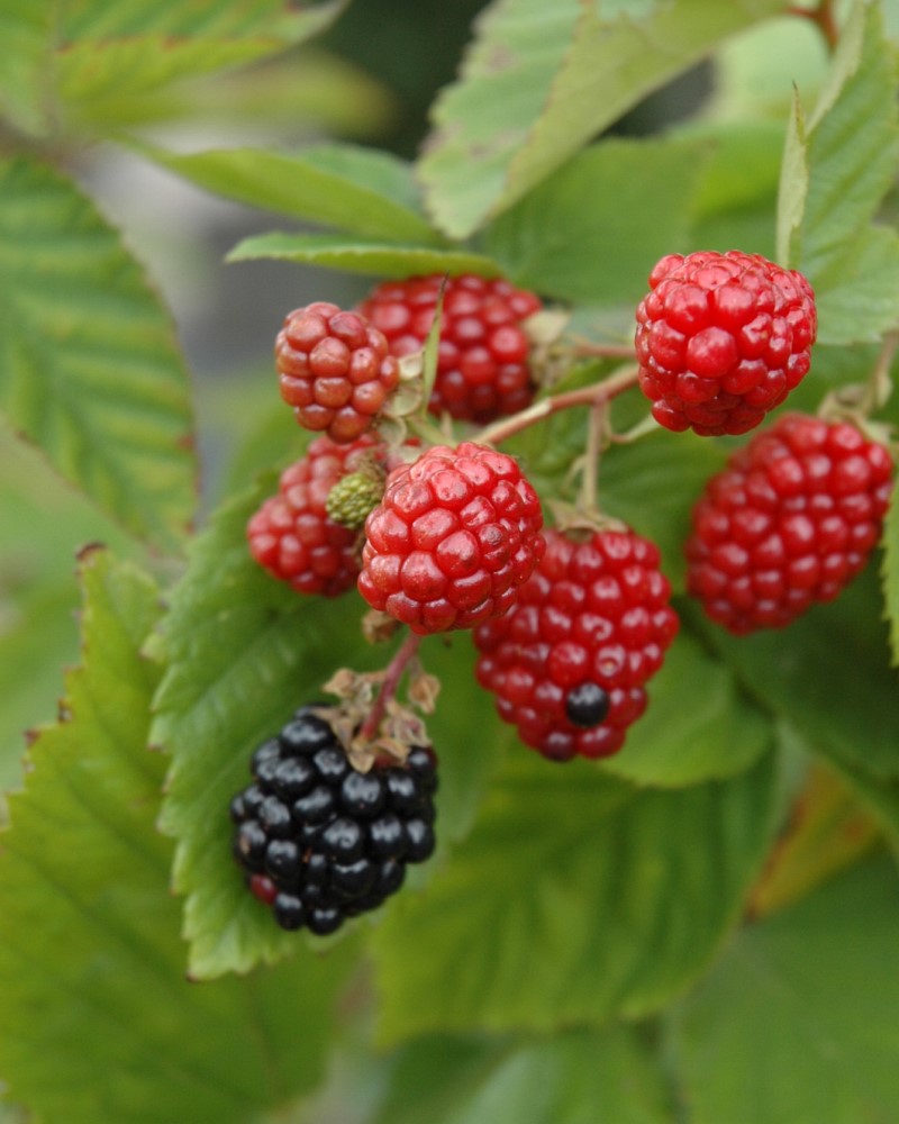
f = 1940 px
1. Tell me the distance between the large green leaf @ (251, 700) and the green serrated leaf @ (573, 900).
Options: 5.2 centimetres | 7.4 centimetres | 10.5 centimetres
7.4 centimetres
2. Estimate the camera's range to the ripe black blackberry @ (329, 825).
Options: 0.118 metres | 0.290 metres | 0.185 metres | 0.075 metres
0.185 metres
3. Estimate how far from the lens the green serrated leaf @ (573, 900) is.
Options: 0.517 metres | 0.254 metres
0.254 metres
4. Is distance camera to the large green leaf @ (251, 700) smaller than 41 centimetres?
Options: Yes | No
Yes
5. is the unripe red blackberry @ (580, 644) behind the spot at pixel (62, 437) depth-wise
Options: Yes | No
No
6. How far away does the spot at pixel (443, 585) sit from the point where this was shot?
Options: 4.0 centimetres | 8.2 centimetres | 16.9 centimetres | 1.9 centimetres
16.9 centimetres
